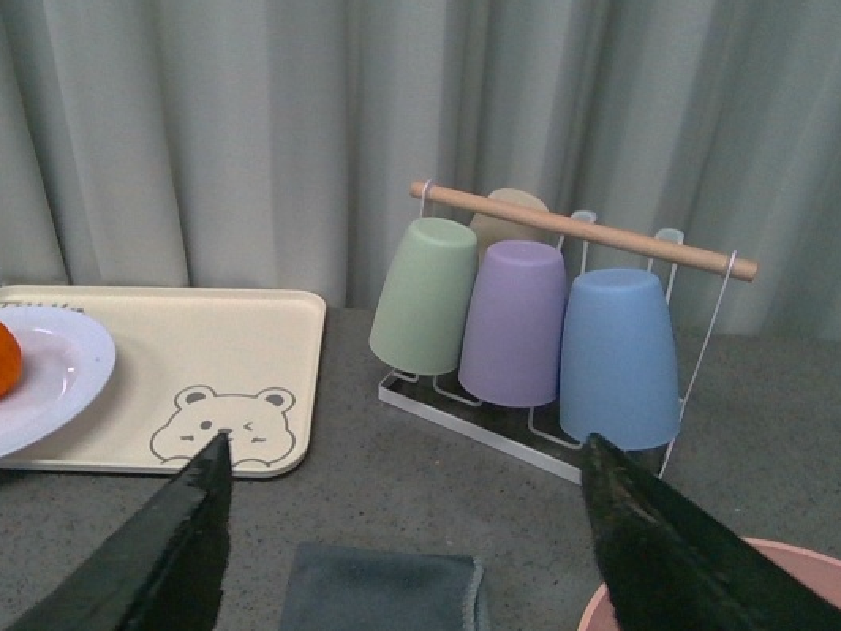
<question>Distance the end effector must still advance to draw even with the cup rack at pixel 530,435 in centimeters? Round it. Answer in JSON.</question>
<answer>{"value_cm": 30}</answer>
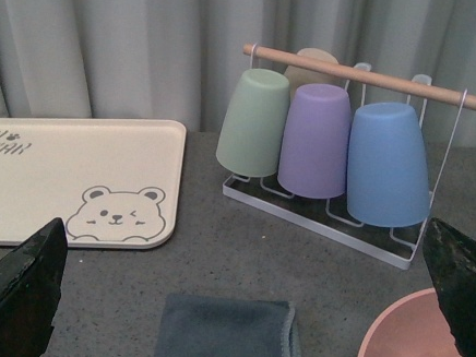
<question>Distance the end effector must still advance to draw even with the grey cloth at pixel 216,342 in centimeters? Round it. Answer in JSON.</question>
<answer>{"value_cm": 15}</answer>
